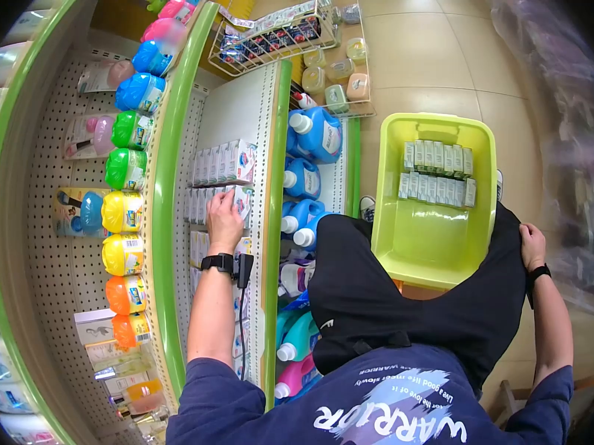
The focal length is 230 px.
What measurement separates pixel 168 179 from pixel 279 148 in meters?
0.297

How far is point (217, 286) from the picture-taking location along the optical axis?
0.372 meters

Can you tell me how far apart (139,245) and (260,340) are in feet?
1.309

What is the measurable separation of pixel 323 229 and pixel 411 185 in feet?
1.515

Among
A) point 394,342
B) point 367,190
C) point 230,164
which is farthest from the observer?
point 367,190

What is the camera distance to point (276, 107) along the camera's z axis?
20.25 inches

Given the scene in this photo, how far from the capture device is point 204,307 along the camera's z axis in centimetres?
34.8

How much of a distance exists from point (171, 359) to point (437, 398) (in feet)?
1.364

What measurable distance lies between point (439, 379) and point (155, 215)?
1.471ft

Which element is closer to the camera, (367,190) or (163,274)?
(163,274)

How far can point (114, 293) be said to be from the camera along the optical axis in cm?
26.2

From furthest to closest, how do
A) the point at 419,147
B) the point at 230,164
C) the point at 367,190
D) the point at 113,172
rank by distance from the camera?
the point at 367,190
the point at 419,147
the point at 230,164
the point at 113,172

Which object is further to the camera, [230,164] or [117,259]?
[230,164]

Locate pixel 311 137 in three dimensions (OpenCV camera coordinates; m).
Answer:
(0.047, -0.270, 0.686)

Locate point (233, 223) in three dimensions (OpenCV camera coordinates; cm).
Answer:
(-12.2, 0.1, 43.0)

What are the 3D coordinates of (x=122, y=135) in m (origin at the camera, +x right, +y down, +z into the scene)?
(-0.282, -0.147, 0.272)

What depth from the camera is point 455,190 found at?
2.256 ft

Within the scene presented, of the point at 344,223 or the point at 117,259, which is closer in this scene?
the point at 117,259

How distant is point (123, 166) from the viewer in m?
0.262

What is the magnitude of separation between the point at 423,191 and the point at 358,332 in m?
0.621

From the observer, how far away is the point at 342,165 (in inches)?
33.00

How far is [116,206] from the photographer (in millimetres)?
261

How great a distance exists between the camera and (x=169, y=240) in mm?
294
